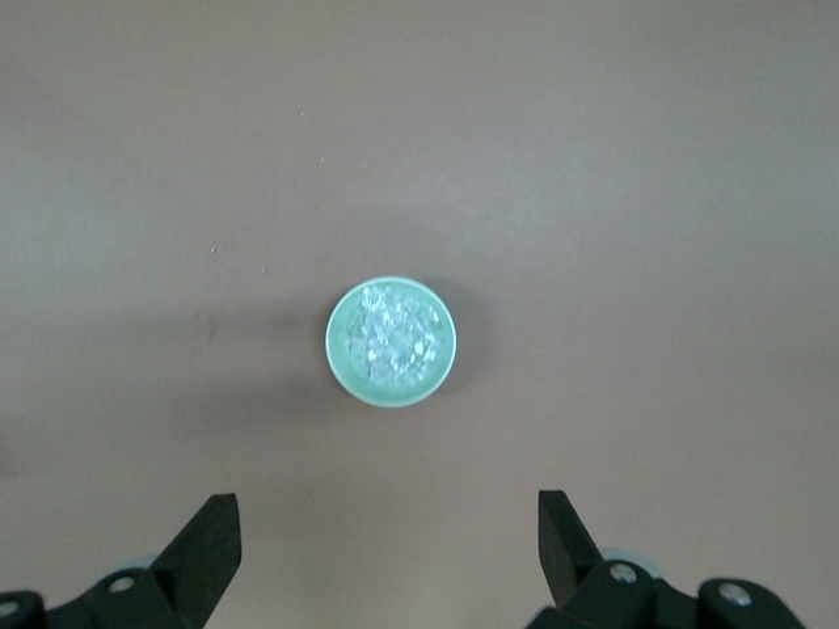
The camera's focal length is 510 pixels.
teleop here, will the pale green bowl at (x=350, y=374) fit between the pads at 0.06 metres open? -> no
